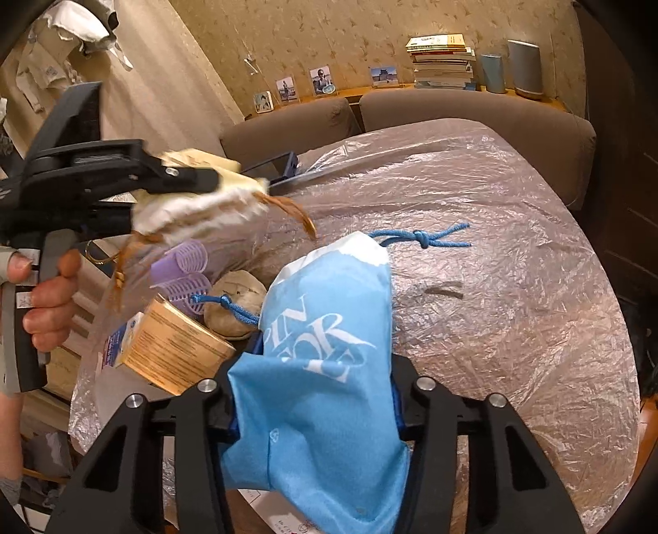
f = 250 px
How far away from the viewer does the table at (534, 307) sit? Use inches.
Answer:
4 inches, roughly.
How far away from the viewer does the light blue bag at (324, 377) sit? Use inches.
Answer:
3 inches, roughly.
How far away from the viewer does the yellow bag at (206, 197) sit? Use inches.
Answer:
5 inches, roughly.
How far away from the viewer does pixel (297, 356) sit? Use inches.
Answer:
3 inches, roughly.
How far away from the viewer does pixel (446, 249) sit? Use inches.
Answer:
5 inches, roughly.
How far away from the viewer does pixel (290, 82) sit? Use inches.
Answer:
42 inches, roughly.
